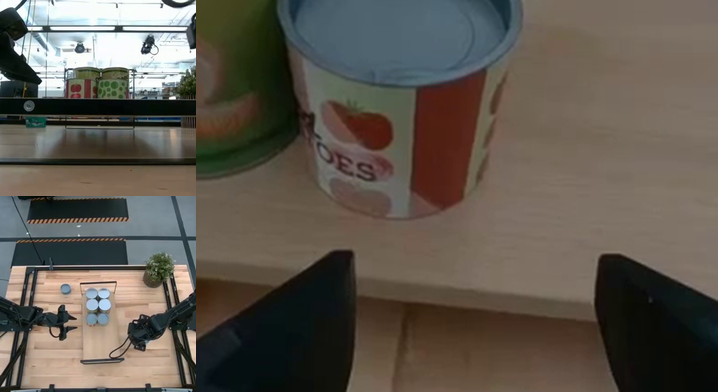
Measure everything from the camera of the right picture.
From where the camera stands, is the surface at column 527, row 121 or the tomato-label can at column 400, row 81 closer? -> The tomato-label can at column 400, row 81.
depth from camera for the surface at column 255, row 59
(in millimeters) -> I'd say 161 millimeters.
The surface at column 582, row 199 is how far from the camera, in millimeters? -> Maybe 207 millimeters.
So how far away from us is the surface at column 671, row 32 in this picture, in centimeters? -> Maybe 26.7 centimeters.
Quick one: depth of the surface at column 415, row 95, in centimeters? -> It's roughly 14.8 centimeters from the lens.
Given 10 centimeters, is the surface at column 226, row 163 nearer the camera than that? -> no
